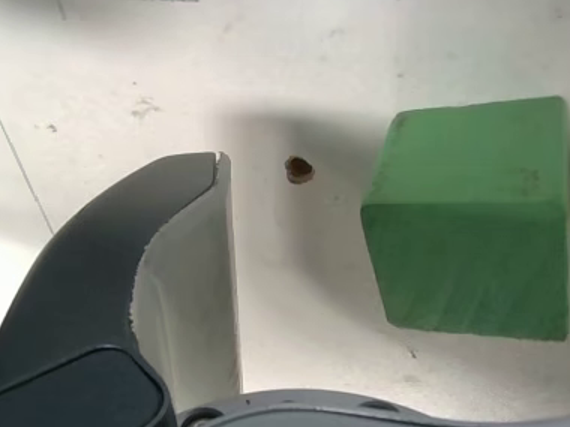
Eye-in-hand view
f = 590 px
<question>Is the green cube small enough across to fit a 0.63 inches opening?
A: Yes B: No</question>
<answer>B</answer>
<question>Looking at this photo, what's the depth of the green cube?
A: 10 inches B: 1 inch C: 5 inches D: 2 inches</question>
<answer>C</answer>
